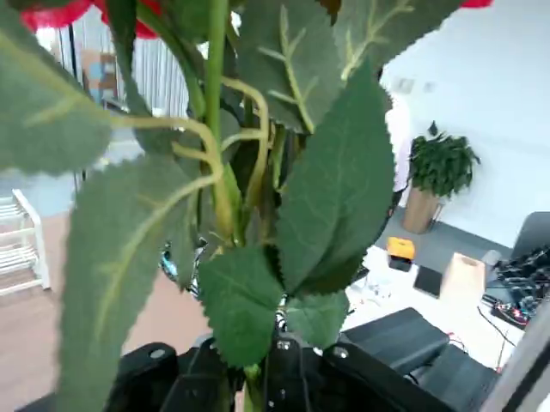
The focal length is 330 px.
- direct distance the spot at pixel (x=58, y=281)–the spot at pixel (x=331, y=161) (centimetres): 90.6
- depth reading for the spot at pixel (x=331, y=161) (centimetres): 7.7
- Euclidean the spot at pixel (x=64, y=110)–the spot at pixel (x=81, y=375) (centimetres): 5.6
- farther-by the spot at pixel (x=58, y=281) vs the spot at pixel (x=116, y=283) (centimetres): 72.0
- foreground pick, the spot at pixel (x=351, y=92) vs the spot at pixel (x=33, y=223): spot at pixel (x=351, y=92)
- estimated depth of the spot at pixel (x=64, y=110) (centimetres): 7.1
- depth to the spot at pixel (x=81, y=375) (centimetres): 6.7
